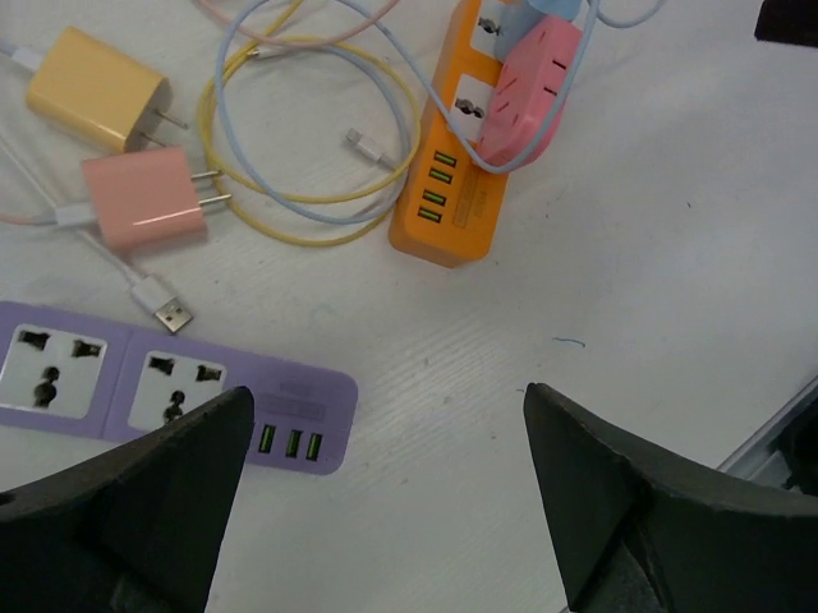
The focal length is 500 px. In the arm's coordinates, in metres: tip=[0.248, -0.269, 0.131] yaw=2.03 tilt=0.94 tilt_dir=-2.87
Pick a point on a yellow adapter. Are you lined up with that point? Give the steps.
Yellow adapter: pixel (90, 88)
Spot straight below the gripper: (347, 375)
Offset right in the image: about -0.115 m
Offset up in the image: about 0.125 m
Image right, in the arm's axes = (cos(yaw), sin(yaw)) = (cos(2.03), sin(2.03)) = (-0.443, 0.896)
Image up, in the arm's axes = (-sin(yaw), cos(yaw)) = (-0.896, -0.443)
Move = offset right * image right + offset up * image up = -0.115 * (-0.443, 0.896) + 0.125 * (-0.896, -0.443) = (-0.061, -0.158) m
Target = tip + move = (0.248, -0.269) + (-0.061, -0.158) = (0.187, -0.427) m
Distance to move = sqrt((-0.061)^2 + (-0.158)^2) = 0.169 m
Lined up (within 0.02 m)? 0.169 >= 0.02, so no
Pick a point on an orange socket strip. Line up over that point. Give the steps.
Orange socket strip: pixel (450, 203)
Spot straight below the gripper: (347, 375)
Offset right in the image: about 0.052 m
Offset up in the image: about 0.088 m
Image right, in the arm's axes = (cos(yaw), sin(yaw)) = (cos(2.03), sin(2.03)) = (-0.443, 0.896)
Image up, in the arm's axes = (-sin(yaw), cos(yaw)) = (-0.896, -0.443)
Move = offset right * image right + offset up * image up = 0.052 * (-0.443, 0.896) + 0.088 * (-0.896, -0.443) = (-0.102, 0.008) m
Target = tip + move = (0.248, -0.269) + (-0.102, 0.008) = (0.146, -0.261) m
Distance to move = sqrt((-0.102)^2 + 0.008^2) = 0.102 m
Lined up already (within 0.02 m)? 0.102 >= 0.02, so no
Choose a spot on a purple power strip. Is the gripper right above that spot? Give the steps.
Purple power strip: pixel (304, 402)
Spot straight below the gripper: (347, 375)
Offset right in the image: about -0.019 m
Offset up in the image: about -0.012 m
Image right, in the arm's axes = (cos(yaw), sin(yaw)) = (cos(2.03), sin(2.03)) = (-0.443, 0.896)
Image up, in the arm's axes = (-sin(yaw), cos(yaw)) = (-0.896, -0.443)
Move = offset right * image right + offset up * image up = -0.019 * (-0.443, 0.896) + (-0.012) * (-0.896, -0.443) = (0.019, -0.012) m
Target = tip + move = (0.248, -0.269) + (0.019, -0.012) = (0.267, -0.281) m
Distance to move = sqrt(0.019^2 + (-0.012)^2) = 0.022 m
Lined up (within 0.02 m)? 0.022 >= 0.02, so no
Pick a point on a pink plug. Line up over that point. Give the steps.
Pink plug: pixel (534, 69)
Spot straight below the gripper: (347, 375)
Offset right in the image: about 0.072 m
Offset up in the image: about 0.135 m
Image right, in the arm's axes = (cos(yaw), sin(yaw)) = (cos(2.03), sin(2.03)) = (-0.443, 0.896)
Image up, in the arm's axes = (-sin(yaw), cos(yaw)) = (-0.896, -0.443)
Move = offset right * image right + offset up * image up = 0.072 * (-0.443, 0.896) + 0.135 * (-0.896, -0.443) = (-0.153, 0.005) m
Target = tip + move = (0.248, -0.269) + (-0.153, 0.005) = (0.095, -0.264) m
Distance to move = sqrt((-0.153)^2 + 0.005^2) = 0.153 m
Lined up already (within 0.02 m)? 0.153 >= 0.02, so no
